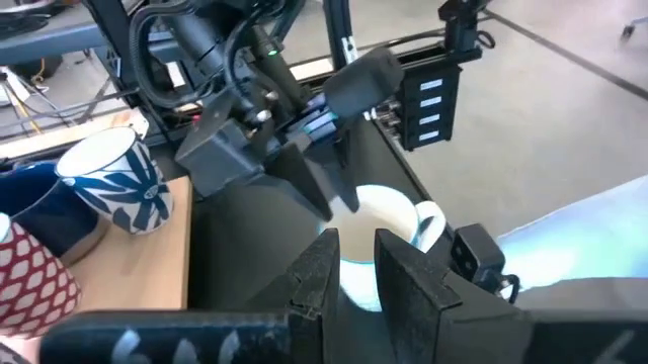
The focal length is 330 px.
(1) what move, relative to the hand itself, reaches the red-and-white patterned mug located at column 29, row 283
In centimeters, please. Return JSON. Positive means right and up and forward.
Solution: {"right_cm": -26.8, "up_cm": -12.1, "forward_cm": 13.8}
